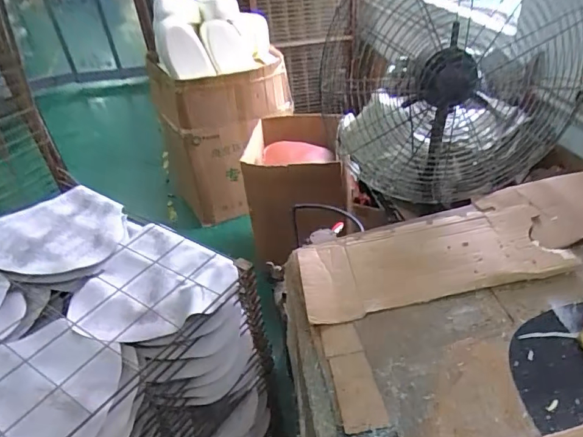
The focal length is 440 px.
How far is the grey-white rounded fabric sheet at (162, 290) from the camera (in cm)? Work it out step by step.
Endpoints: (67, 318), (237, 270)
True size ≈ 36.9 cm
Size in the image = √((237 - 67)² + (318 - 270)²) = 177 px
Distance from the camera = focal length × true size / size in the image = 440 × 36.9 / 177 = 91.7 cm
